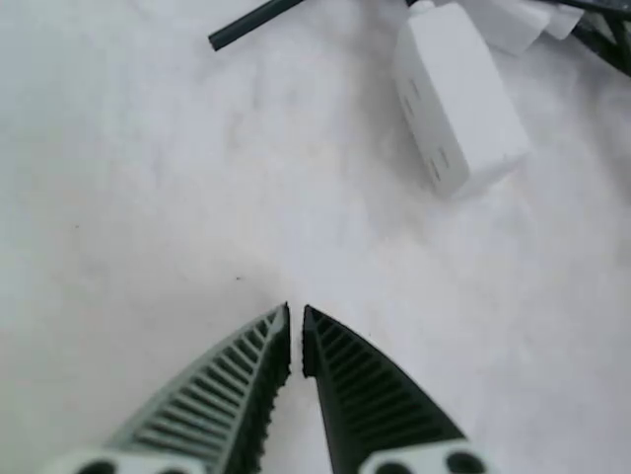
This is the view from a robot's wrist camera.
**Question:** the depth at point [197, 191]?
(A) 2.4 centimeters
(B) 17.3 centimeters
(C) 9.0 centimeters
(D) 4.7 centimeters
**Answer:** B

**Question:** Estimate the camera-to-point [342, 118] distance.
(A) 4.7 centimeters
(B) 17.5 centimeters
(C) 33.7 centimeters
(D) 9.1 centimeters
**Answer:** B

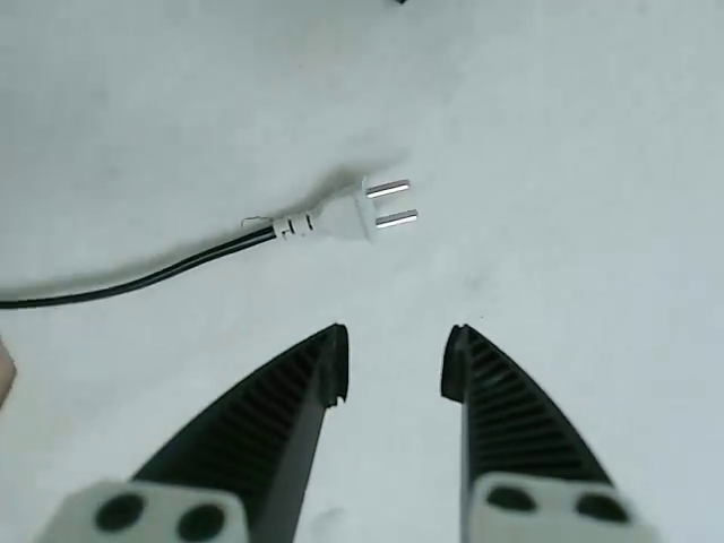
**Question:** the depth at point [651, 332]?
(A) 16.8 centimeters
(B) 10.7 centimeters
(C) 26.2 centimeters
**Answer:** C

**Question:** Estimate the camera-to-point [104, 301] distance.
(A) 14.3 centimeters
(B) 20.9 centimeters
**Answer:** B

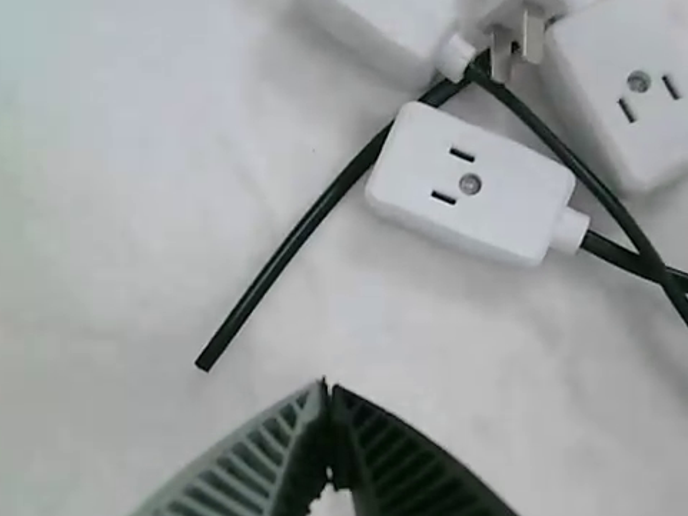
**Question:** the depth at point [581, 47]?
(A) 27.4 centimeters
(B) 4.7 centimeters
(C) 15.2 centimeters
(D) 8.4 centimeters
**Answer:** C

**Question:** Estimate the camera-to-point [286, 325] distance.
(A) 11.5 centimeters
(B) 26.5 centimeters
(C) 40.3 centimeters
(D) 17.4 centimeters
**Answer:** D

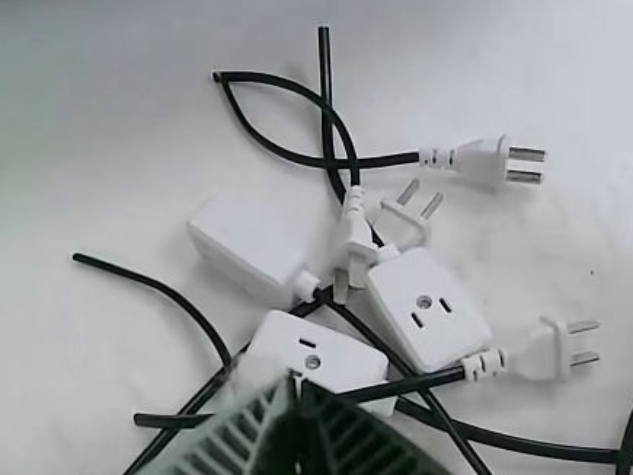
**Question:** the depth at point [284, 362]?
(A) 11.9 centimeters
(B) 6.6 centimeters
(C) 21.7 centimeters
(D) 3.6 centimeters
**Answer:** C

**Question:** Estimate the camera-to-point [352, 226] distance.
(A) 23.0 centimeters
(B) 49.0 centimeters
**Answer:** A

